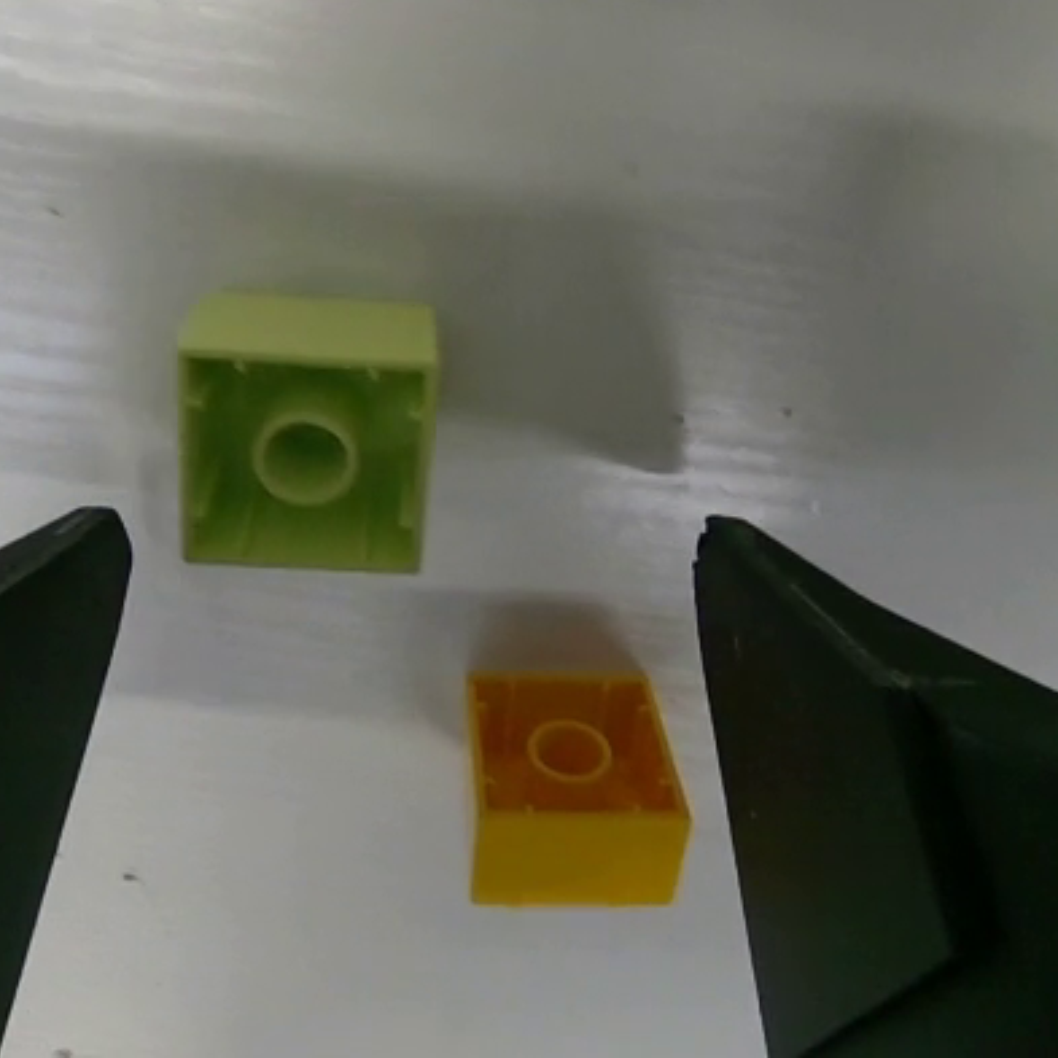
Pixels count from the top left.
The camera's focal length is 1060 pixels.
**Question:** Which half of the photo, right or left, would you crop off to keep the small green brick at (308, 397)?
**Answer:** right

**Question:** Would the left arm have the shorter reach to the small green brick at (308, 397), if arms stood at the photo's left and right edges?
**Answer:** yes

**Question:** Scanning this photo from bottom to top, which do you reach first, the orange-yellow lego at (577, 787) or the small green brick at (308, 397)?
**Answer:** the orange-yellow lego

